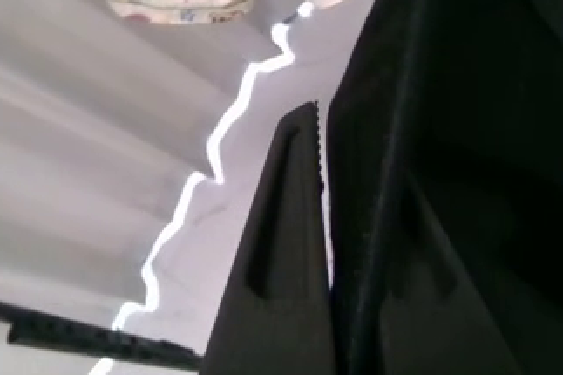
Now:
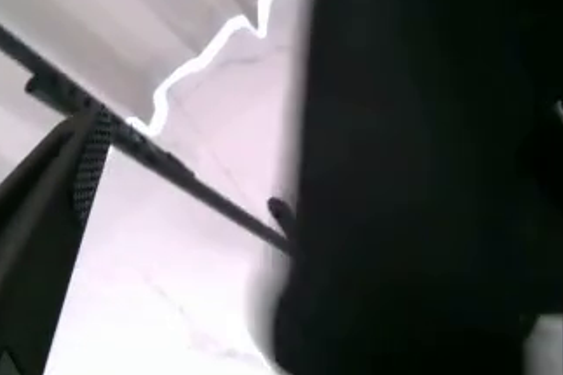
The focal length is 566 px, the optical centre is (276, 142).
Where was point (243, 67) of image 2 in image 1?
[216, 216]
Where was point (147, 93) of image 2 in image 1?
[134, 274]
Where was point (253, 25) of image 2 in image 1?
[209, 176]
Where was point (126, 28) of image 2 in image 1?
[95, 223]
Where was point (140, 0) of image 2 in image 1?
[100, 193]
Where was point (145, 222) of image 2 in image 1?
out of view
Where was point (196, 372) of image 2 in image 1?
out of view
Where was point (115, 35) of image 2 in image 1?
[87, 233]
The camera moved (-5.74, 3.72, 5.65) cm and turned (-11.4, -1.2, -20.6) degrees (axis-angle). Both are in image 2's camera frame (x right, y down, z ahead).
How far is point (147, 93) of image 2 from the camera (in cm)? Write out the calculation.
In image 1: (134, 274)
Lens distortion: small
Without the rotation = (134, 274) rotated by (11.4, 1.2, 20.6) degrees = (132, 107)
Parallax in x = 132 - 147 = -15 px
Pixels from centre = 132 - 276 = -144 px
Depth = (focal length × move right - pixels from centre × move ahead) / parallax = (566 × (-5.74) - (-144) × 5.65) / (-15) = (-3248.84 - (-813.6)) / (-15) = -2435.24 / (-15) = 162.3 cm
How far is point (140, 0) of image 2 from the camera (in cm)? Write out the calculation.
In image 1: (100, 193)
Lens distortion: small
Without the rotation = (100, 193) rotated by (11.4, 1.2, 20.6) degrees = (124, 19)
Parallax in y = 19 - 0 = 19 px
Pixels from centre = 19 - 142 = -123 px
Depth = (focal length × move down - pixels from centre × move ahead) / parallax = (566 × 3.72 - (-123) × 5.65) / 19 = (2105.52 - (-694.95)) / 19 = 2800.47 / 19 = 147.4 cm
